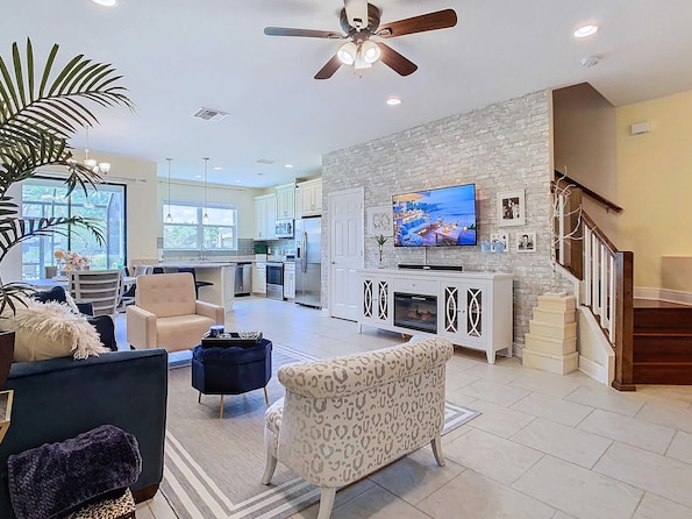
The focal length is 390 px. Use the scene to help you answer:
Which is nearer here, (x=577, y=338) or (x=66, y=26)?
(x=66, y=26)

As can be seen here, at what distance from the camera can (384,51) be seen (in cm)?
277

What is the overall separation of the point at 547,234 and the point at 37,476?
4.29 m

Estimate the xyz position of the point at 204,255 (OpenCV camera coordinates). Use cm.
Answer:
(-352, -10, 964)

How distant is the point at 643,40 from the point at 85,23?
4.28 meters

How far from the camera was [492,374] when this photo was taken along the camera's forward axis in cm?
374

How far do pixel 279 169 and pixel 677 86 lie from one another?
6.22 meters

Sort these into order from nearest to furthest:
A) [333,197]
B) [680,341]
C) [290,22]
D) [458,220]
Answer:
[290,22] → [680,341] → [458,220] → [333,197]

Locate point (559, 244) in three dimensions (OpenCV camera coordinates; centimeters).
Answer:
(222, -15, 402)

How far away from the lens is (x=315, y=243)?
7701mm

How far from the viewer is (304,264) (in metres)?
7.99

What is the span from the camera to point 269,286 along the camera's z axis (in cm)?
939

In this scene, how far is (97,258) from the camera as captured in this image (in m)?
6.98

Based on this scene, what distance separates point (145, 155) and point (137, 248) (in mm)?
1676

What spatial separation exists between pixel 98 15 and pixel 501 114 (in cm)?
386

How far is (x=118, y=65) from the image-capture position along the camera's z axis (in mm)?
3470

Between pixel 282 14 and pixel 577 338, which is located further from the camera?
pixel 577 338

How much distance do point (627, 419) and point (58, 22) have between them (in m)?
4.96

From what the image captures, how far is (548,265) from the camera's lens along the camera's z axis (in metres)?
4.07

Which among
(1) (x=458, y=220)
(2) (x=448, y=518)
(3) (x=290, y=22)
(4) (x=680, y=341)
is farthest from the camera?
(1) (x=458, y=220)

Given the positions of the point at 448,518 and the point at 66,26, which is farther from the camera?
the point at 66,26

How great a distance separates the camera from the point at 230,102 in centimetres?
436

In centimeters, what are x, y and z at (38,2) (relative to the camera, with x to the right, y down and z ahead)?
(-206, -172, 259)
